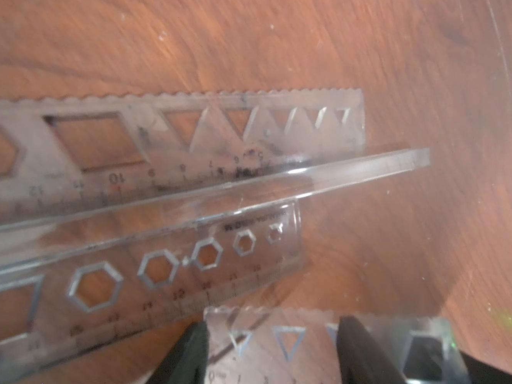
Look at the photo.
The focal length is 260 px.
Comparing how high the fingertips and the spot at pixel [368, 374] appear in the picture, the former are higher.
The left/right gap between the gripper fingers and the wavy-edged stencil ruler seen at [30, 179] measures 2.6 inches left.
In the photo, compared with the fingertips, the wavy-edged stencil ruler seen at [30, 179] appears higher.
